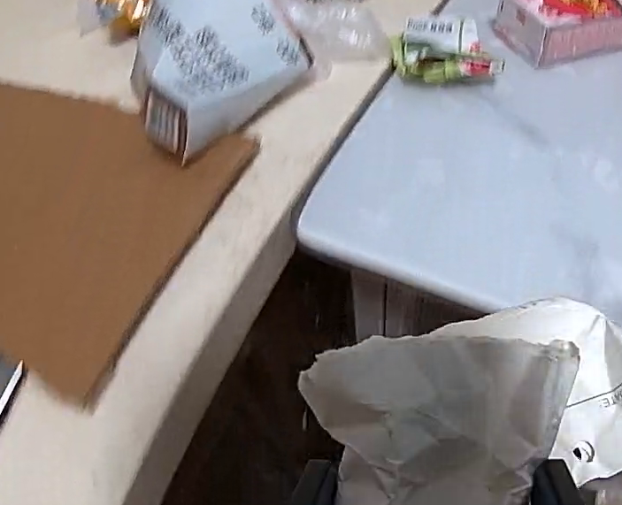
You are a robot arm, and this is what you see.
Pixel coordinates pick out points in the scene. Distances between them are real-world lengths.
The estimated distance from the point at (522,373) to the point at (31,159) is 33 centimetres.
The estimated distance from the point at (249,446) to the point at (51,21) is 43 centimetres.
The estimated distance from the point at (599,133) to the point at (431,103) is 11 centimetres.
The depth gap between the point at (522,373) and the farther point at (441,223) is 16 centimetres.
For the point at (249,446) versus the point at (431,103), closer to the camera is the point at (431,103).
